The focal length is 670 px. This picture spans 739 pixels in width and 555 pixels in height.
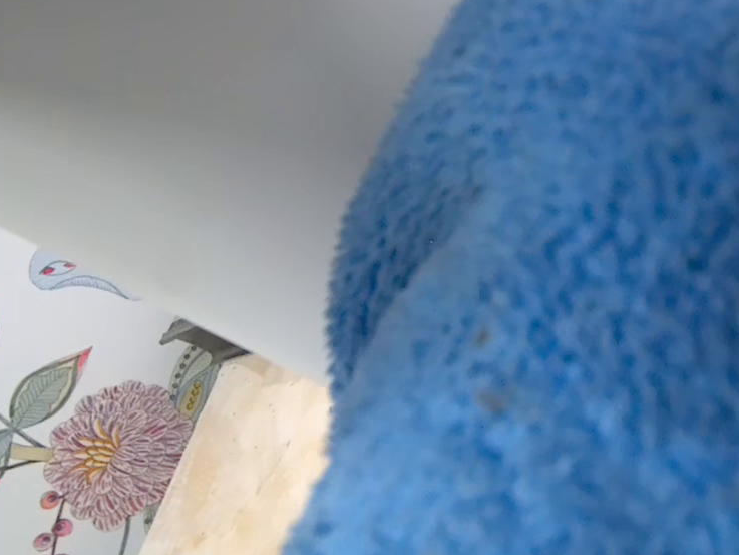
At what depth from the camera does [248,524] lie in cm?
34.5

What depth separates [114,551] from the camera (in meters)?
0.533

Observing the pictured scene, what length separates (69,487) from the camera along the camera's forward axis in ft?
1.728

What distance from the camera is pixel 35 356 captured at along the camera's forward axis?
0.533m

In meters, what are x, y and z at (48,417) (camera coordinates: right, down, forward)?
(-0.200, 0.084, 0.529)

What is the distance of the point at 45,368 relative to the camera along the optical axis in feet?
1.748

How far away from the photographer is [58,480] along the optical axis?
1.725 feet

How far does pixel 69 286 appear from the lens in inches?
21.59

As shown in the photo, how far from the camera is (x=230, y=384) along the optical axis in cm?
48.4

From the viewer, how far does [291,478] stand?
32.6 cm
